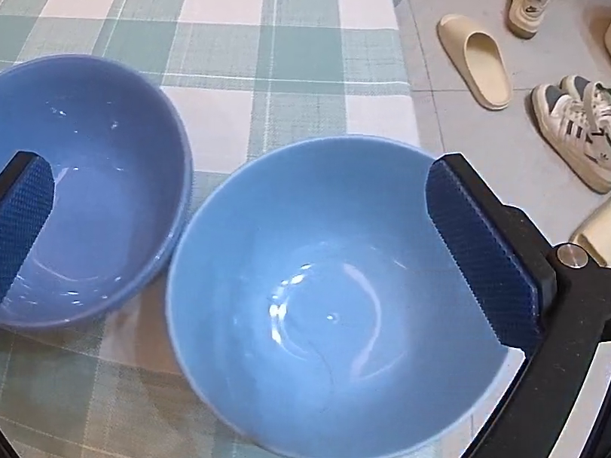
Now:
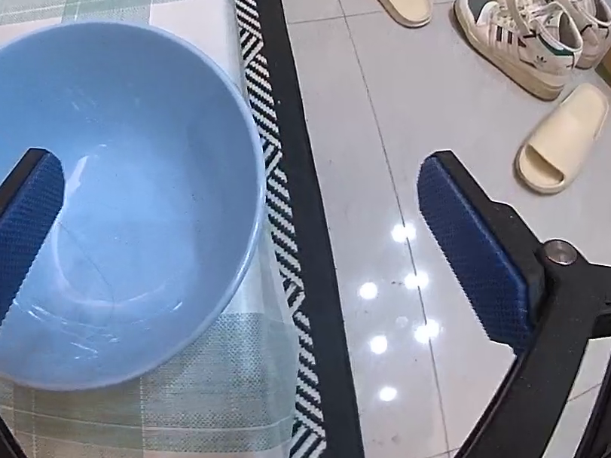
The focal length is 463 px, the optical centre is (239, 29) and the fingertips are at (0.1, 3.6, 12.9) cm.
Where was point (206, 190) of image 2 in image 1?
[429, 293]
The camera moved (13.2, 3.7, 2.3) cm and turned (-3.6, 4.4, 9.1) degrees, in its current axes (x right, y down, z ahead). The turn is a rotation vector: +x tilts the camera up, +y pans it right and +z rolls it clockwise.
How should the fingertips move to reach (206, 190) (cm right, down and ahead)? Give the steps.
Match in image 1: (429, 293)
Lens distortion: too large to triangulate
Depth by eye ≈ 21.4 cm
Right of the camera ≈ -1.6 cm
Down from the camera ≈ 7.8 cm
From the fingertips = (right, down, depth) − fingertips = (-1.6, 7.8, 21.4) − (0.1, 3.6, 12.9) = (-1.7, 4.2, 8.5) cm
Would the fingertips close on that exact spot? no
